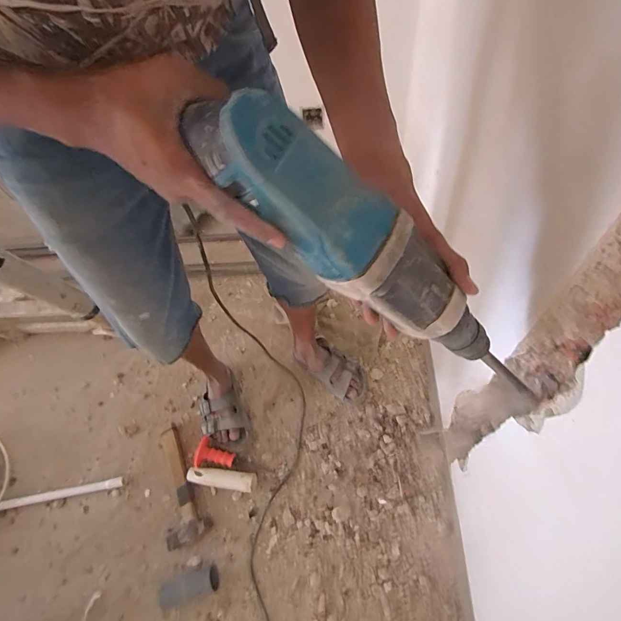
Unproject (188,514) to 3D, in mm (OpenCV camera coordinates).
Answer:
(-299, 500, 924)

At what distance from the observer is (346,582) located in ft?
2.690

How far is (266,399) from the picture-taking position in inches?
42.51

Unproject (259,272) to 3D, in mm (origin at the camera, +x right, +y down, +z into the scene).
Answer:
(-184, -141, 1335)

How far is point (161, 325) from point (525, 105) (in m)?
0.624

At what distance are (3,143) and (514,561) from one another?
3.228ft

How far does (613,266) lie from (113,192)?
1.850ft

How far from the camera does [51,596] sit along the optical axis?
876mm

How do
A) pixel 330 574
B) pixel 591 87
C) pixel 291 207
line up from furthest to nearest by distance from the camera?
pixel 330 574, pixel 591 87, pixel 291 207

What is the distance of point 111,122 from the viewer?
244 mm

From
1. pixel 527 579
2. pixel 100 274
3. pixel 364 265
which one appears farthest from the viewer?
pixel 527 579

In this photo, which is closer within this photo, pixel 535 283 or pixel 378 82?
pixel 378 82

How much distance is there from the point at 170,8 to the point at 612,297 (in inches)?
17.66

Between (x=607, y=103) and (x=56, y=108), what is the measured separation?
0.416 m

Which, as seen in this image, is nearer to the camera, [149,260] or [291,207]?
[291,207]

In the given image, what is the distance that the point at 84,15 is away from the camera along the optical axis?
22.4 cm

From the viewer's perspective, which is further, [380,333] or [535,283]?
[380,333]

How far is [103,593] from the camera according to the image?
854 mm

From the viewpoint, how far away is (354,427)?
1002mm

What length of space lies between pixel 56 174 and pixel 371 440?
0.872 m

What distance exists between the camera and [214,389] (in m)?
1.015

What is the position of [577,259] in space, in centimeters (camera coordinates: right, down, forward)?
(25.1, -4.9, 33.2)

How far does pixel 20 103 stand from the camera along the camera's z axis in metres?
0.241
